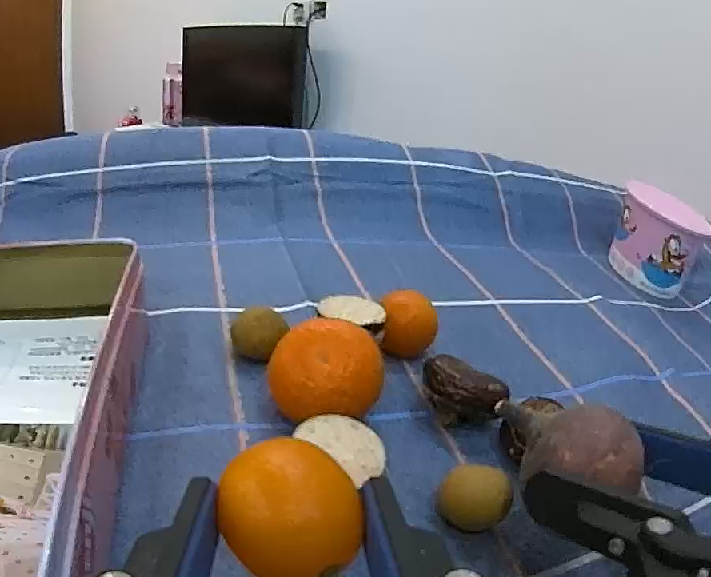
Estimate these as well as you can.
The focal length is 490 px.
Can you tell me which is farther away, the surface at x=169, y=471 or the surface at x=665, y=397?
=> The surface at x=665, y=397
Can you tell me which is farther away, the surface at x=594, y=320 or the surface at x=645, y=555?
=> The surface at x=594, y=320
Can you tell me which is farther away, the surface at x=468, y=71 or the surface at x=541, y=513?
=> The surface at x=468, y=71
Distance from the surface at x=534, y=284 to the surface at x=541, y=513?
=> About 259 millimetres
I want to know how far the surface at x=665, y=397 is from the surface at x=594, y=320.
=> About 85 millimetres
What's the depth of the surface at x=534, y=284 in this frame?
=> About 365 millimetres
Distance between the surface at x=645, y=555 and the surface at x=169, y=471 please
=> About 160 millimetres
